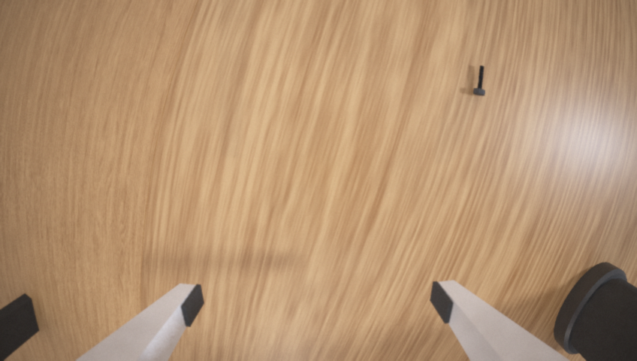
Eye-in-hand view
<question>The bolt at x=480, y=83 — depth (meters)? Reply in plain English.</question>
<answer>Its depth is about 0.15 m.</answer>
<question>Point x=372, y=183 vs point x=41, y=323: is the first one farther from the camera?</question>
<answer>No.</answer>
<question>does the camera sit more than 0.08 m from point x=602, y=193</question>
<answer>Yes.</answer>
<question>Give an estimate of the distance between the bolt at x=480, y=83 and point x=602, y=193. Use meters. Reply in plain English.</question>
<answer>Around 0.15 m, point to point.</answer>
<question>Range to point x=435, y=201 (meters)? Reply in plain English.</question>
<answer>That's 0.16 m.</answer>
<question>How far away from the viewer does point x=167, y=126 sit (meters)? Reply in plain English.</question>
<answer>About 0.16 m.</answer>
